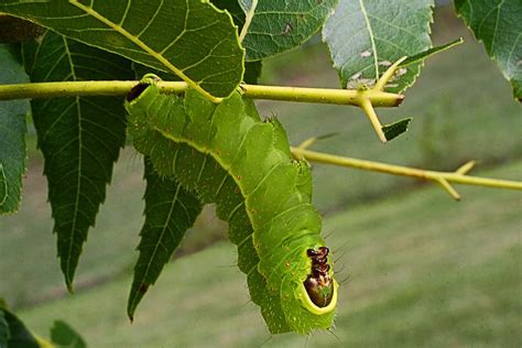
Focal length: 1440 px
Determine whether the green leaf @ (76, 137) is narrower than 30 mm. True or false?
True
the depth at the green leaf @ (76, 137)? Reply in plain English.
The distance between the lens and the green leaf @ (76, 137) is 325 mm.
